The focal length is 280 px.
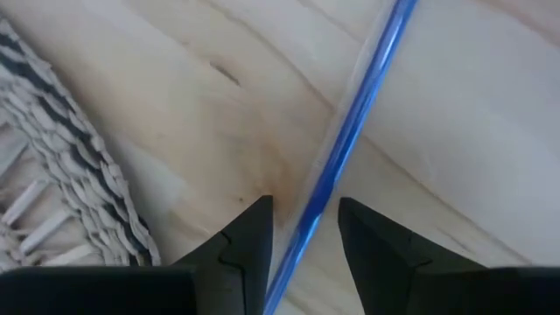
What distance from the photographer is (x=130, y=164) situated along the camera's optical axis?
0.106m

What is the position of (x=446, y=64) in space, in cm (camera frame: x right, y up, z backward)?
(5.3, 3.1, -9.0)

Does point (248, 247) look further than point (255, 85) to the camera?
No

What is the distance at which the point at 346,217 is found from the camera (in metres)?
0.095

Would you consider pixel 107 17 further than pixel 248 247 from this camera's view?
Yes

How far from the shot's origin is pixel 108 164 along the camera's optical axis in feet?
0.349

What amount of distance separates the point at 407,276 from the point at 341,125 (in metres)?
0.052

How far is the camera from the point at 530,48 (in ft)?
0.284

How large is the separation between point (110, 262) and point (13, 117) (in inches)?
2.51

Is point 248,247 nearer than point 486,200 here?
Yes

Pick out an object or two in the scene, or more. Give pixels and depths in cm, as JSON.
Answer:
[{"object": "thin blue straw", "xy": [350, 140], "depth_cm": 9.7}]

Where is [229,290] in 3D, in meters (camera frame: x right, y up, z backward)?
(-0.009, -0.023, -0.049)

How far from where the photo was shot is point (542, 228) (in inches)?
3.76

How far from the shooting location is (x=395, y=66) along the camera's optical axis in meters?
0.091

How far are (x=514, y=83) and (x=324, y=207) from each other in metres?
0.073

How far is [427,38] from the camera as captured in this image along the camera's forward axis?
0.089m

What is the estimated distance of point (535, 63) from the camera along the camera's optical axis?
0.286 feet

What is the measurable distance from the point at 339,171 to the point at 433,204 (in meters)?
0.034
